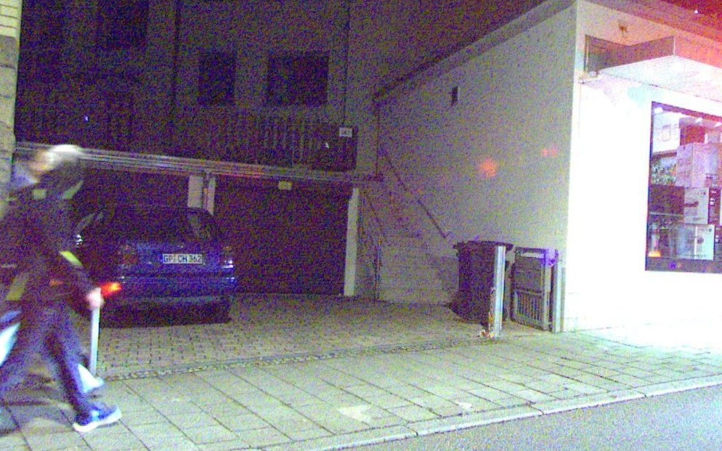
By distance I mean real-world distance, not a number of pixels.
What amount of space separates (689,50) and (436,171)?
5326 millimetres

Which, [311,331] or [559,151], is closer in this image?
[311,331]

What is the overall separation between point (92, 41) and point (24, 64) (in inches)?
108

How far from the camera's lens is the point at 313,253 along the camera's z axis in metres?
13.6

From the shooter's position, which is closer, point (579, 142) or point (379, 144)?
point (579, 142)

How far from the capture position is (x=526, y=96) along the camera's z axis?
393 inches

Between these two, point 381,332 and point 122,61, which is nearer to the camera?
point 381,332

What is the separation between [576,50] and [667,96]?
1.91 metres

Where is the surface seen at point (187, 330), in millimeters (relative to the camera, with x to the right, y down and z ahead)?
(-1925, 1119, 7854)

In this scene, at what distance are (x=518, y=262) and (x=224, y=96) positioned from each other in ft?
38.1

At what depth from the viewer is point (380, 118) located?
54.0 feet

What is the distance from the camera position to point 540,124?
9644mm

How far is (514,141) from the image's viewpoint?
1030cm

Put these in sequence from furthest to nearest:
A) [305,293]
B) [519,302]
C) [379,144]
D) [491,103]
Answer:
[379,144] > [305,293] > [491,103] > [519,302]

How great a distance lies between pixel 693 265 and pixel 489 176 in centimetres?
312

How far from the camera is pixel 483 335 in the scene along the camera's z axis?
26.9ft

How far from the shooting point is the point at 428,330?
845 cm

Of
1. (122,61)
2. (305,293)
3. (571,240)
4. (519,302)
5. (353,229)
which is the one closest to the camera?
(571,240)

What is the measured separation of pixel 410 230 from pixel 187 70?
845 cm

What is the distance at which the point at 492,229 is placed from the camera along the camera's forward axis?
10871 millimetres

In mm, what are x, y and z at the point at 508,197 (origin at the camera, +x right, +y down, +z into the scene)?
(2120, -398, 10413)

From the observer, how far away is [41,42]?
21.2 metres

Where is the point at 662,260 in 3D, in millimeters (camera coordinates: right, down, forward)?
(4180, 467, 10150)
